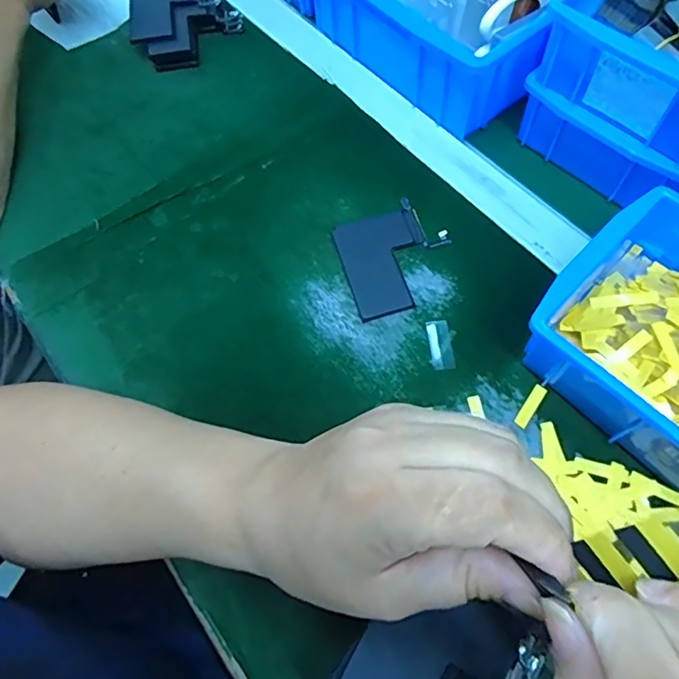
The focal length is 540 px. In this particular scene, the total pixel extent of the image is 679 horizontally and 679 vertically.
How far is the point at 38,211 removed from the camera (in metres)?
0.41

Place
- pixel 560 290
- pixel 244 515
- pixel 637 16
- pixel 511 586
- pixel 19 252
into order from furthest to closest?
pixel 19 252
pixel 637 16
pixel 560 290
pixel 244 515
pixel 511 586

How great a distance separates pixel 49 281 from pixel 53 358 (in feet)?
0.19

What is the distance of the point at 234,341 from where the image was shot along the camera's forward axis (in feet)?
1.16

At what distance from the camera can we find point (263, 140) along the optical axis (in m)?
0.42

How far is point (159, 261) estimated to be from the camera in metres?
0.39

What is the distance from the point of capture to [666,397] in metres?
0.31

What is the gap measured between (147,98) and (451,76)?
0.853 ft

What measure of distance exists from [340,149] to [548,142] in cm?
16.1

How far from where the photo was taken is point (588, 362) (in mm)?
286

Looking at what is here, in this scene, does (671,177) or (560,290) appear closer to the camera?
(560,290)

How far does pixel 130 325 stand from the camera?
0.37 m

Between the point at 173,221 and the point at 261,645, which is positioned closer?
the point at 261,645

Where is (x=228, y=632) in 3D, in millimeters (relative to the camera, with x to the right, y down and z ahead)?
(-56, 146, 298)

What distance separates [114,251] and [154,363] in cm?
9.5

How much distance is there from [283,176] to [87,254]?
0.15m

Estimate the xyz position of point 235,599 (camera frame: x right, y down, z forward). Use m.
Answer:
(-0.054, 0.132, 0.302)

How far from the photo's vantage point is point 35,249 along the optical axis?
1.282 ft

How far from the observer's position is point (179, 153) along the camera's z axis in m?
0.42

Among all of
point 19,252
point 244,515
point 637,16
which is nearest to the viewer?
point 244,515

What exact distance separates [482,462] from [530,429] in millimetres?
172

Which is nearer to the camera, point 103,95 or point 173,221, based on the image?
point 173,221

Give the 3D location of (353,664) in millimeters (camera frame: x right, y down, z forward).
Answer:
(6, 133, 244)
